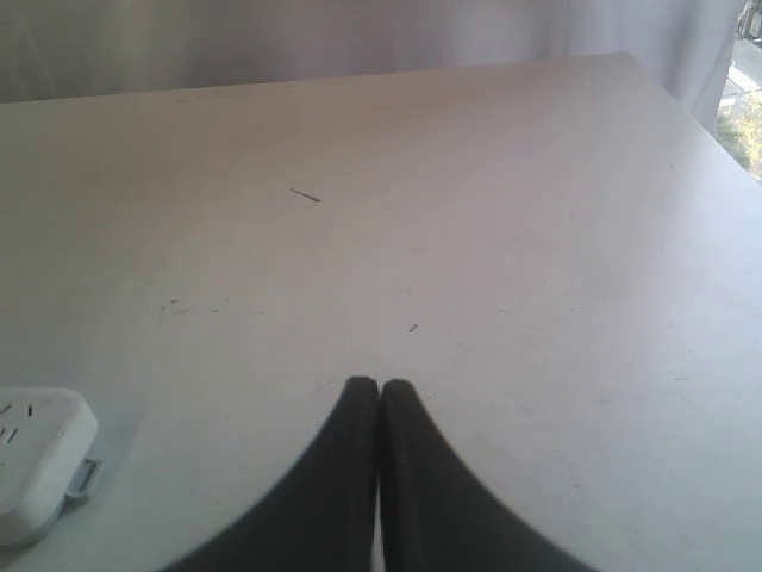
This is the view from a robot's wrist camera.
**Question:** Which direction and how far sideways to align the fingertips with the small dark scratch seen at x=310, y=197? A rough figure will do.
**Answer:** 5 cm to the left

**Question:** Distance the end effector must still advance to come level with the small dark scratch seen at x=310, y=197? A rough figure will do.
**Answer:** about 35 cm

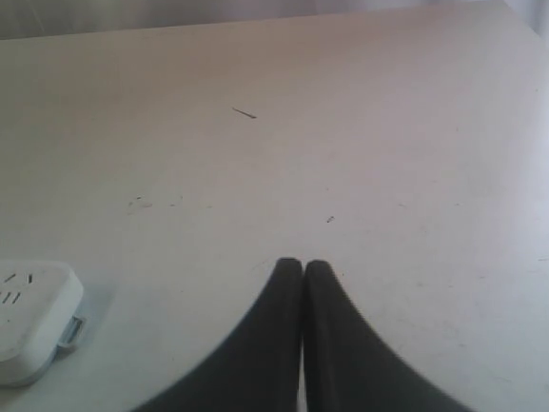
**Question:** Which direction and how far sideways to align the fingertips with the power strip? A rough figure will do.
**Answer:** 14 cm to the left

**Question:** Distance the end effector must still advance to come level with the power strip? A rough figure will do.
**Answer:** about 10 cm

